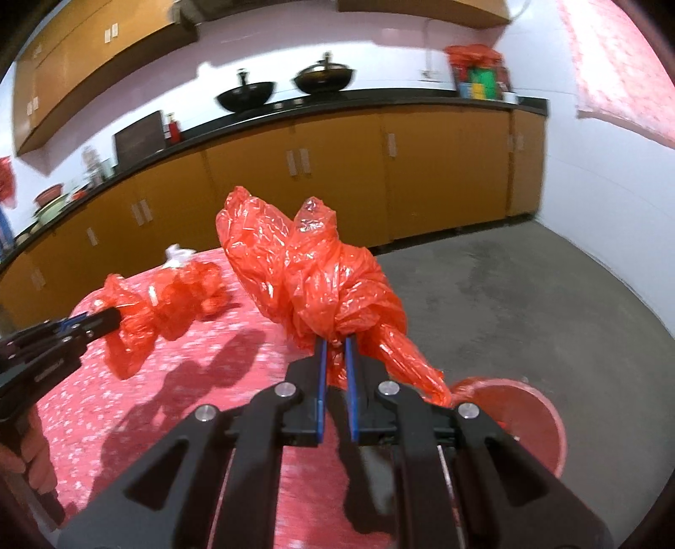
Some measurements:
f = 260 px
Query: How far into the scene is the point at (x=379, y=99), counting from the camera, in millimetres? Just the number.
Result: 889
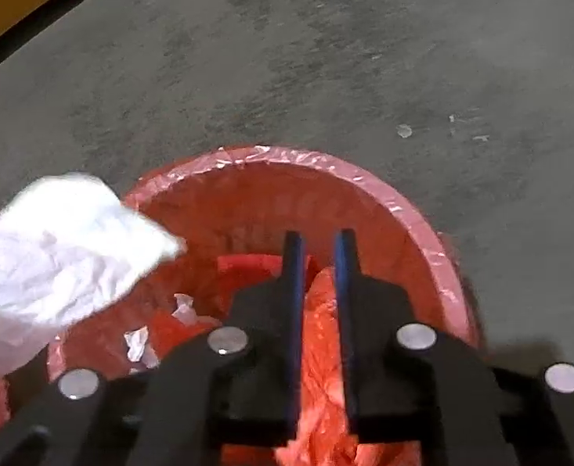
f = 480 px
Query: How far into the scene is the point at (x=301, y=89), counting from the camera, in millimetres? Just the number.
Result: 732
